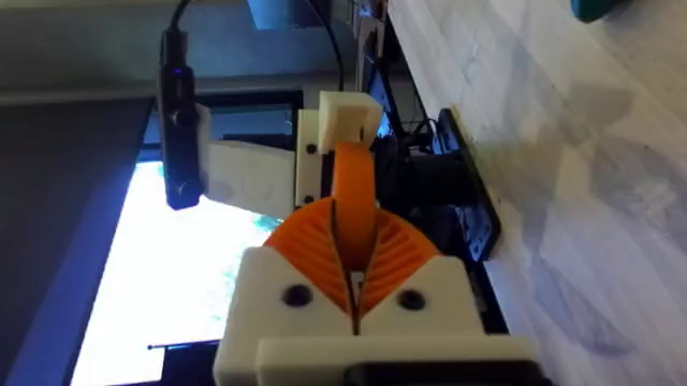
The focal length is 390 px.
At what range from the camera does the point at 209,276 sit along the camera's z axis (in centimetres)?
247.0

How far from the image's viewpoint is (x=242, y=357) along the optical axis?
4.59 inches

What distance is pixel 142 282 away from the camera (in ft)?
7.88

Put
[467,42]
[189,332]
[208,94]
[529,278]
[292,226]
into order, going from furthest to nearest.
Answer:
1. [208,94]
2. [189,332]
3. [467,42]
4. [529,278]
5. [292,226]

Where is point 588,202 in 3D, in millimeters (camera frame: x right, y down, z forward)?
(162, 10, 264)

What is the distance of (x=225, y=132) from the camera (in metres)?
3.32

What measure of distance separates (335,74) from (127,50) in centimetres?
164.6

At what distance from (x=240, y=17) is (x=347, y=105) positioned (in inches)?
116.98

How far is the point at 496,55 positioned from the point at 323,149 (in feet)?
0.72

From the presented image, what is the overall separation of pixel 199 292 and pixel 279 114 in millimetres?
1661

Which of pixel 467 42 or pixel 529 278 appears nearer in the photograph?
pixel 529 278

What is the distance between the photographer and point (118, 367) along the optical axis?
82.71 inches

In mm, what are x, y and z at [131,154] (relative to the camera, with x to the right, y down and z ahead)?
(-1635, -245, 2965)

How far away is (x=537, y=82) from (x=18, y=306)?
2.89 metres

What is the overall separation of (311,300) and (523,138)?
0.895ft

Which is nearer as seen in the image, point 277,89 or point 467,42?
point 467,42

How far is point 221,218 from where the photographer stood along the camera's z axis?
8.978 feet

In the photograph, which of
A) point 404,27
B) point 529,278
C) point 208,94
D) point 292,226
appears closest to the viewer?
point 292,226

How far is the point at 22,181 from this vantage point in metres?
2.75

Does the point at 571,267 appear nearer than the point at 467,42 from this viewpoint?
Yes

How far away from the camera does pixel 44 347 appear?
2.10 metres

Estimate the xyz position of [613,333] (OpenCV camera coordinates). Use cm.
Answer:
(17.0, 9.4, 25.1)

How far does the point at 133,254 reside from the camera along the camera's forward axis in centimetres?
250.6
